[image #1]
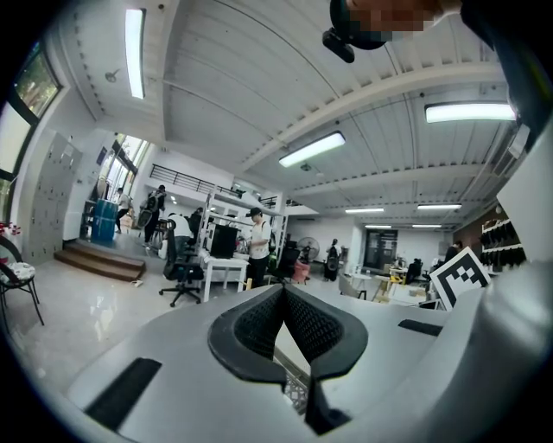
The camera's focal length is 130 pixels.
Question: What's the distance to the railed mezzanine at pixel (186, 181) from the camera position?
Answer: 6.08 metres

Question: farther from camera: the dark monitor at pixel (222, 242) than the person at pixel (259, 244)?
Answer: no

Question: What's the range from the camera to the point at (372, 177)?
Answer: 2.40 metres

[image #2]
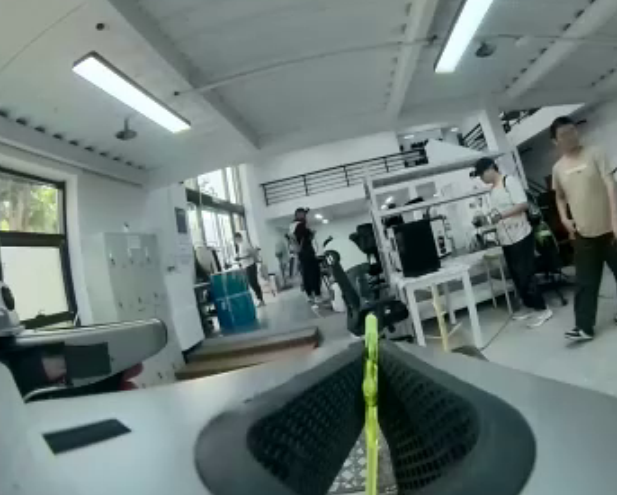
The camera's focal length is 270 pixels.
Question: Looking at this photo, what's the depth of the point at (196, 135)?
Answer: 3.13 metres

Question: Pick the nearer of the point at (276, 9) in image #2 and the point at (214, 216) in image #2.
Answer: the point at (276, 9) in image #2

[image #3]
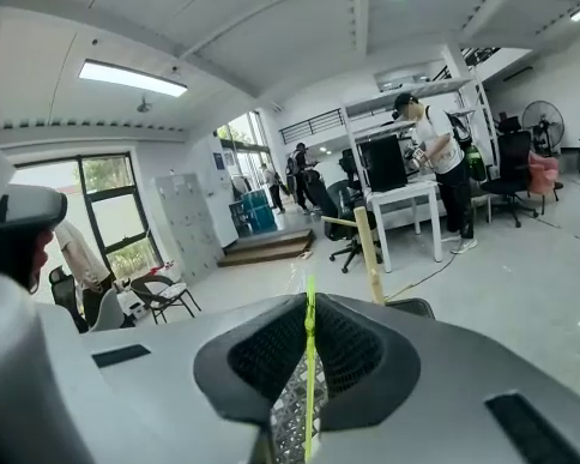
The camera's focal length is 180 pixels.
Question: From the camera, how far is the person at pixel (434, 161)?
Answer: 1.28 metres

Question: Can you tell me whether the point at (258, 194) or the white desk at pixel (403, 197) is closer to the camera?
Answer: the white desk at pixel (403, 197)

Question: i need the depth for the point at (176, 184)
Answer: 2.75 metres

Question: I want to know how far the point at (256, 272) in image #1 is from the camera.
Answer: 2.30 metres

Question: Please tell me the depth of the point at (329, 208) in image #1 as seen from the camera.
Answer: 5.00 metres

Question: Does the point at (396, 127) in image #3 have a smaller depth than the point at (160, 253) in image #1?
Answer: yes

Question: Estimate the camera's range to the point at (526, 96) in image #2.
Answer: 2.78 metres

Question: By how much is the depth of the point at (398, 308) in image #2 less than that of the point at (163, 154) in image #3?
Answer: 0.63 metres

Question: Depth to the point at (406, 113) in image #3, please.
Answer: 1.21 metres

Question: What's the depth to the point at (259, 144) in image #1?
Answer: 2.21 metres

